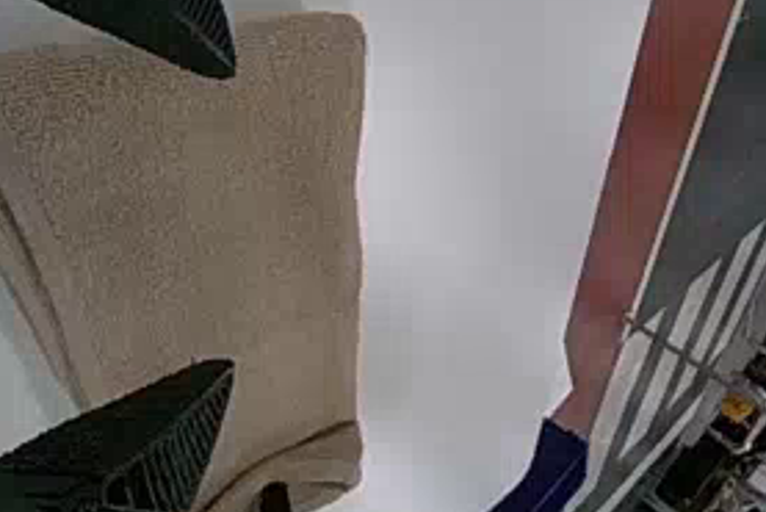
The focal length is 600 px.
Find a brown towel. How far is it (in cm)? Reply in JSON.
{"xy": [164, 200], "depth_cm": 28.6}
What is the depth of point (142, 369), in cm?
31.9
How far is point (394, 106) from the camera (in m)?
0.38
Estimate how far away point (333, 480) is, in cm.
49.0
